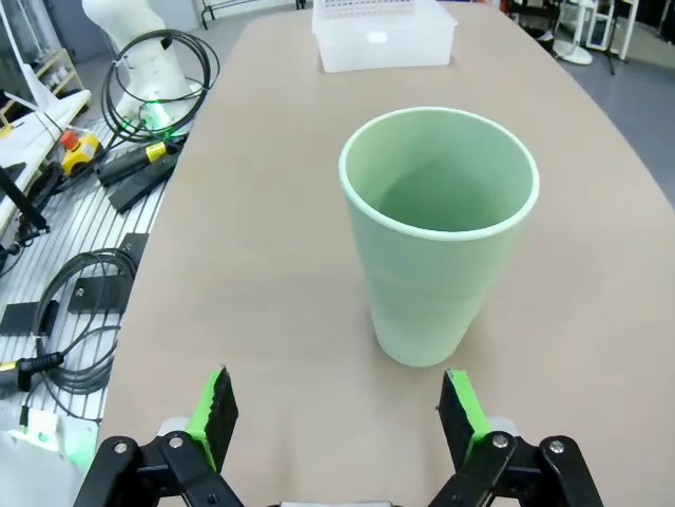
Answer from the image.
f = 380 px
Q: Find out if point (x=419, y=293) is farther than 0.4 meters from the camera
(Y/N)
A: N
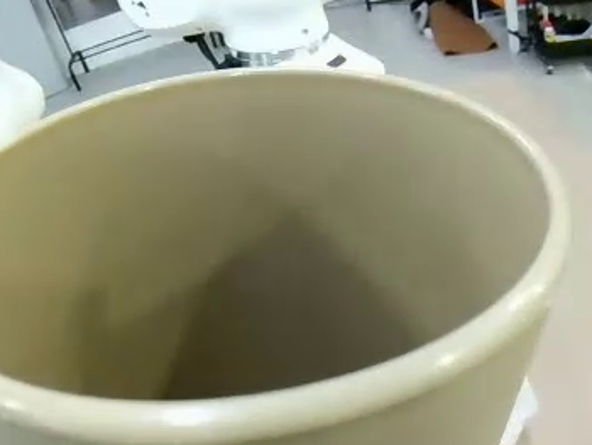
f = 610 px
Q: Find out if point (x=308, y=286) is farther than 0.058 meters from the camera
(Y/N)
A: Y
